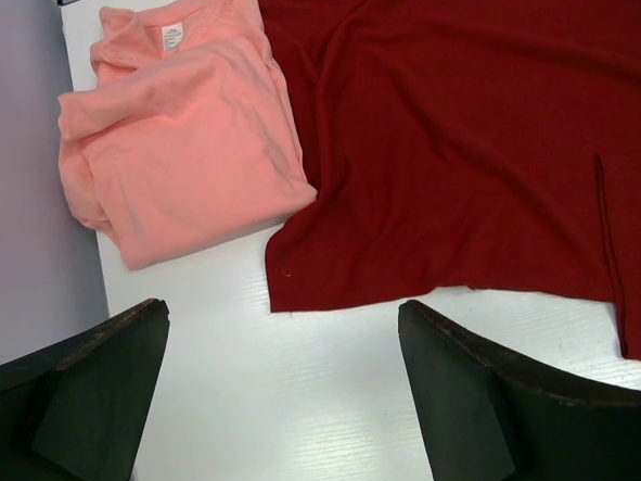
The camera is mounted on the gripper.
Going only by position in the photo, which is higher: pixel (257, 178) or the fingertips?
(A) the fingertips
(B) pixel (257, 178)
B
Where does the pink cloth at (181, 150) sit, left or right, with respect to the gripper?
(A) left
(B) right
A
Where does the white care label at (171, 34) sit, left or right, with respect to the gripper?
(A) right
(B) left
B
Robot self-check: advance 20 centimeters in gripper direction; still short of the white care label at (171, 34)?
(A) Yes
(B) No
A
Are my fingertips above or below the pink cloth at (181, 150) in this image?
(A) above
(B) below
B
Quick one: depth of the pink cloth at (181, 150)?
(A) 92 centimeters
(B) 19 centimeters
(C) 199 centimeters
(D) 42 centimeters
D
